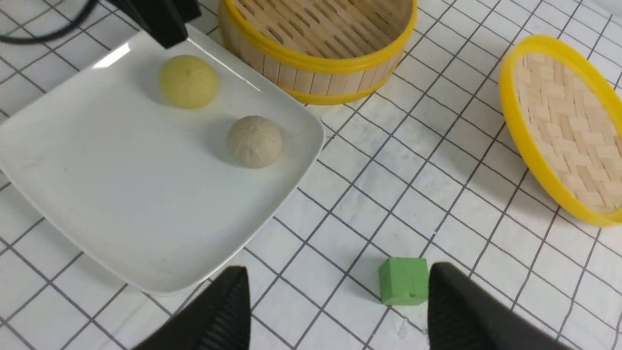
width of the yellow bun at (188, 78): 5.6 cm
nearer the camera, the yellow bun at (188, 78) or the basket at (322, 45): the yellow bun
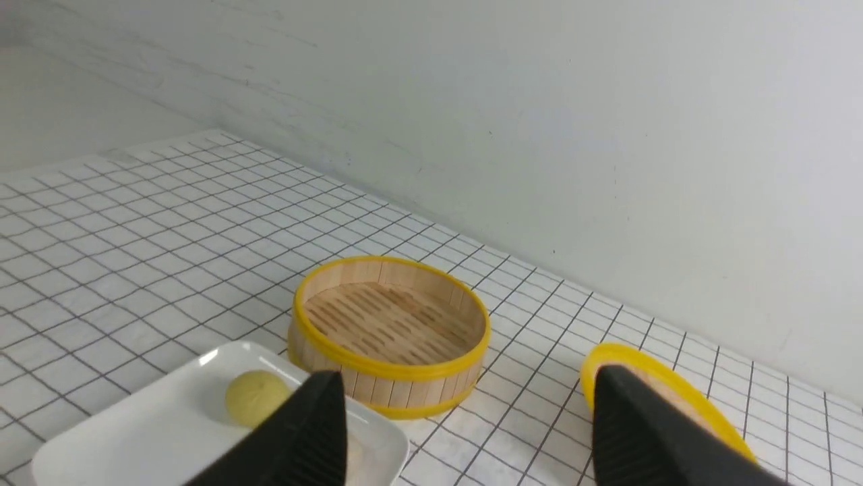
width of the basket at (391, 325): 22.1 cm
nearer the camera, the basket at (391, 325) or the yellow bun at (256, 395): the yellow bun
